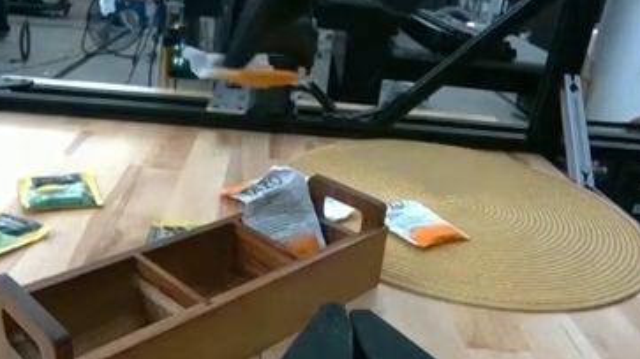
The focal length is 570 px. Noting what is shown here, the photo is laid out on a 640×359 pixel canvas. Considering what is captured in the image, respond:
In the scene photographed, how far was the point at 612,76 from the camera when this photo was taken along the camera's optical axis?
3.424 meters

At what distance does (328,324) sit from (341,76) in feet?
2.665

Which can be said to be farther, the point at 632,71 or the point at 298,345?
the point at 632,71

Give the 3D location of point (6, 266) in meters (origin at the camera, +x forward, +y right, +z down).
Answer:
(0.387, -0.220, 0.061)

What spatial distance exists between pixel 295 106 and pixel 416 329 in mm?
450

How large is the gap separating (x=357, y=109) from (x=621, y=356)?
495 mm

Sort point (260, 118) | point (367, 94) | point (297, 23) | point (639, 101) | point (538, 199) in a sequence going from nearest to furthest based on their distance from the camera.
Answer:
point (297, 23)
point (538, 199)
point (260, 118)
point (367, 94)
point (639, 101)

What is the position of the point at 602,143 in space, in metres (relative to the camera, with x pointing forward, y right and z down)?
(0.867, 0.419, -0.052)

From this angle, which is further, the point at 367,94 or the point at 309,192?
the point at 367,94

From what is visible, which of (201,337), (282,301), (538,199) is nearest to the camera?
(201,337)

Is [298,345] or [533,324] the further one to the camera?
[533,324]

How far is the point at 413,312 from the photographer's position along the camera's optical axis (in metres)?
0.389

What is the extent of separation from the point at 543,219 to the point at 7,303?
0.483 metres

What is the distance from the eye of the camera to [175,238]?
352 millimetres

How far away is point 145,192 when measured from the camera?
20.77 inches

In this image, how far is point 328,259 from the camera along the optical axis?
35.8cm

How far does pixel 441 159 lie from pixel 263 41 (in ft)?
1.270

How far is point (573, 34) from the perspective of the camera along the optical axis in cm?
73.7

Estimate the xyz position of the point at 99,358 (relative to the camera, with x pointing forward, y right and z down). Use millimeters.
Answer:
(245, -98, 80)

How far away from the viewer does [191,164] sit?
60.2cm

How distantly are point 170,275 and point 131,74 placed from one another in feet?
9.622

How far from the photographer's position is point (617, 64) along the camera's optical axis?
3405 mm

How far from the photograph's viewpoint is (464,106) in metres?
0.859
